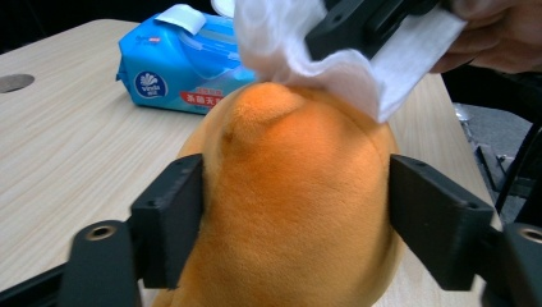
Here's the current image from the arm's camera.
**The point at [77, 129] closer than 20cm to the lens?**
No.

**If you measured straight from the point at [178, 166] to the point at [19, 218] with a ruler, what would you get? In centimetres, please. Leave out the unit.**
18.7

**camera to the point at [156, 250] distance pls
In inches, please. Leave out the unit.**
2.5

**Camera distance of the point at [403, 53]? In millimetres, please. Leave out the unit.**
104

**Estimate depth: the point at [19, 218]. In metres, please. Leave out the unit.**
0.192

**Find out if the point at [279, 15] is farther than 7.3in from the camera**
No.

